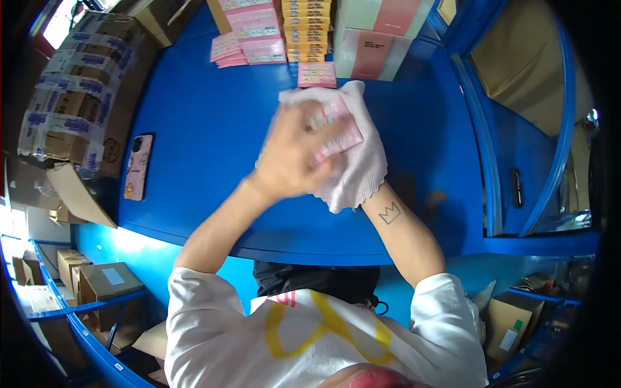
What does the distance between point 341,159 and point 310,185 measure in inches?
2.45

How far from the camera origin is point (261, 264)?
21.94 inches

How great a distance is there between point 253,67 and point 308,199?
343 mm

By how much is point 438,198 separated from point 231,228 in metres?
0.371

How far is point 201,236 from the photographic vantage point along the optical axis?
274mm

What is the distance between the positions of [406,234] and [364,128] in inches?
6.63

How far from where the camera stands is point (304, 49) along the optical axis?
345 millimetres

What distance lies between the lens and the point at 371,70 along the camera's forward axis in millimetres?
341

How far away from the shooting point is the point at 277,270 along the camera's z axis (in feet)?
1.745

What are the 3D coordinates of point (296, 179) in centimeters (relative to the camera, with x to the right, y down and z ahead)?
(-0.6, -0.4, 26.4)

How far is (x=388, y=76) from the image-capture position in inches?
13.82

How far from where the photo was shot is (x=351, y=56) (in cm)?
30.9

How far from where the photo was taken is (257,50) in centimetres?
35.4

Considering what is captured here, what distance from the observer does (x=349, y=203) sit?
316mm

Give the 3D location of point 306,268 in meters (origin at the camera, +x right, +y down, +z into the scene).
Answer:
(0.016, 0.247, 0.537)

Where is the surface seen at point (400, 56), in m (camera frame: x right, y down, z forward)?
(0.189, -0.240, 0.287)
